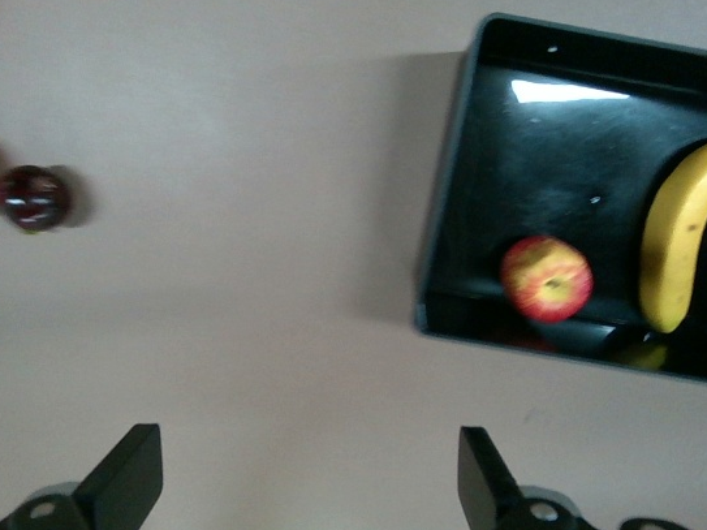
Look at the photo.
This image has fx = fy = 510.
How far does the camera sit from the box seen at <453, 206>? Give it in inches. Roughly 19in from the viewpoint.
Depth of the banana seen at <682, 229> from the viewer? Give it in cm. 43cm.
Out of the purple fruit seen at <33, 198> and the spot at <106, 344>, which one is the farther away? That's the spot at <106, 344>.
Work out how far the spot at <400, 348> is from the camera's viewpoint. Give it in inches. 20in or so.
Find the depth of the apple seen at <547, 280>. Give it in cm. The camera is 43cm from the apple seen at <547, 280>.
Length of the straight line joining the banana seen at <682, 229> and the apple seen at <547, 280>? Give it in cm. Straight line: 13cm.
